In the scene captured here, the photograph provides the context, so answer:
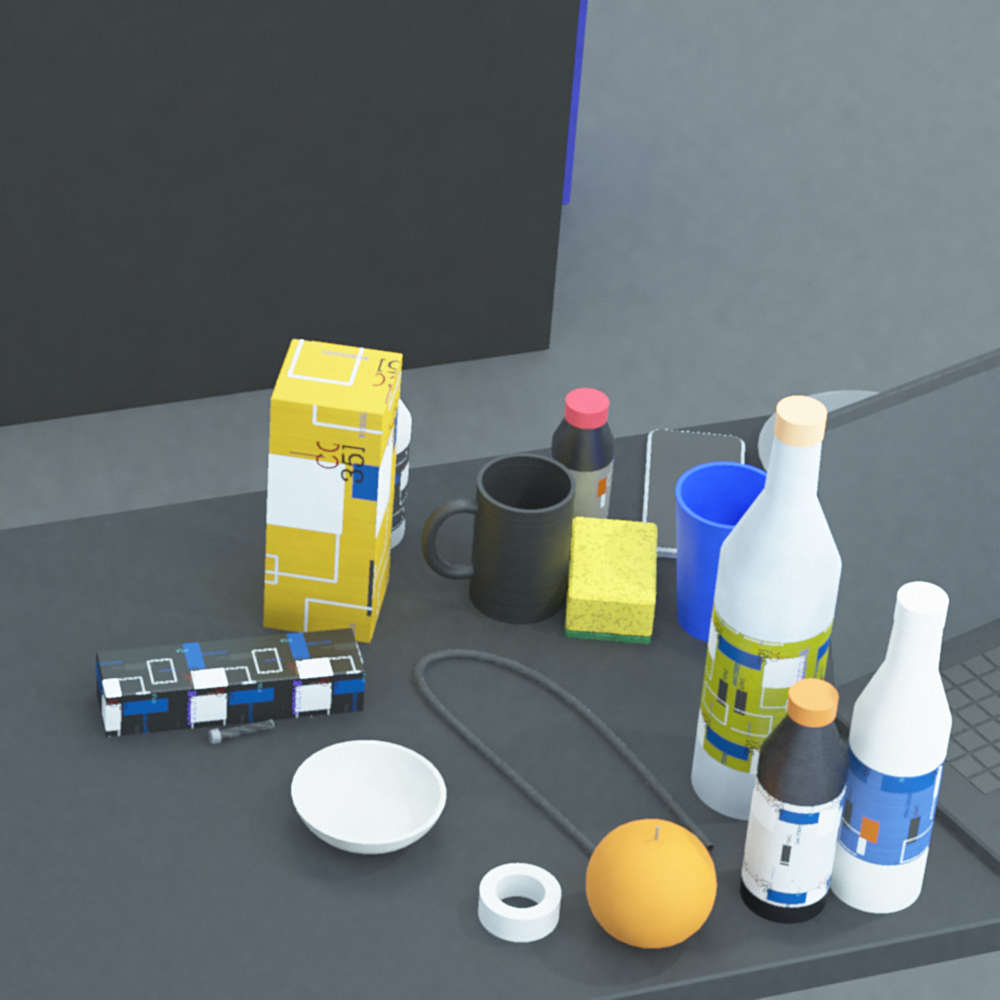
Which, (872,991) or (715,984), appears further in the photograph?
(872,991)

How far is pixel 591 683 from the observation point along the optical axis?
8.006 ft

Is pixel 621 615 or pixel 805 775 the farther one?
pixel 621 615

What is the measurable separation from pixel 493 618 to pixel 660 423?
5.983 ft

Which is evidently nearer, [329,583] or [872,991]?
[329,583]

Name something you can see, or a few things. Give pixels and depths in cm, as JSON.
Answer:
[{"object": "bolt", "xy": [239, 731], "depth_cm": 236.8}, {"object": "sponge", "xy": [611, 580], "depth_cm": 247.1}]

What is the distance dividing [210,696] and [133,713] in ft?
0.17

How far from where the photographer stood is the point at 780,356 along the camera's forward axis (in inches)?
174.09

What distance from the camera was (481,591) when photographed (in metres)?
2.48

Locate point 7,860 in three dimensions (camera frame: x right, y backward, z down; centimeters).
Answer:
(-31.0, -226.5, 22.7)

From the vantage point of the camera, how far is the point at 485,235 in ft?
13.98

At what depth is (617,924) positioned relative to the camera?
2.21 metres

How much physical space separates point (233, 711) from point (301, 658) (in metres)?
0.06

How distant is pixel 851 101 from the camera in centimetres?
492.5

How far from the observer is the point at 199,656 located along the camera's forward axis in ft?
7.81

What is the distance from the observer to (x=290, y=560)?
7.960ft

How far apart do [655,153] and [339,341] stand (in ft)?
2.28

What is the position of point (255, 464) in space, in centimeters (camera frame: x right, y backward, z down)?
(-28.3, -417.5, -4.1)
